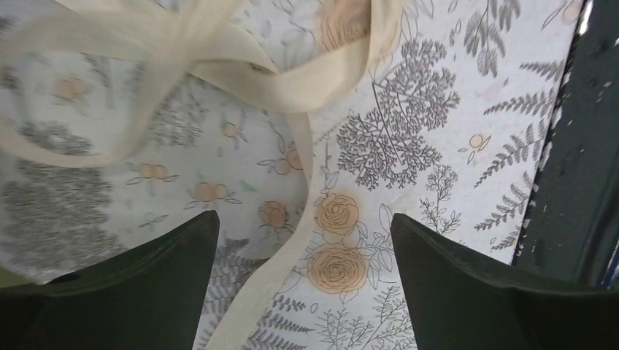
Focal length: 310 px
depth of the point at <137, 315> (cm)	8
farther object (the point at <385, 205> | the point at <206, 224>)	point at <385, 205>
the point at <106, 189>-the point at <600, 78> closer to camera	point at <600, 78>
